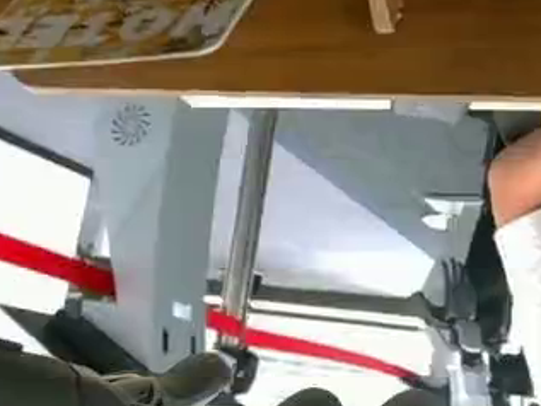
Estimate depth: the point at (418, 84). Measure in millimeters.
About 155 mm
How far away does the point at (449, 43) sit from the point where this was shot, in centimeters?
About 15.6 cm
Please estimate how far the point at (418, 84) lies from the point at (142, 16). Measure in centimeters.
About 5.8 cm
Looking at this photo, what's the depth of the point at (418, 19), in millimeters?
About 161 mm
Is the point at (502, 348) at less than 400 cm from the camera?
Yes
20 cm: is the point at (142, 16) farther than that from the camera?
No
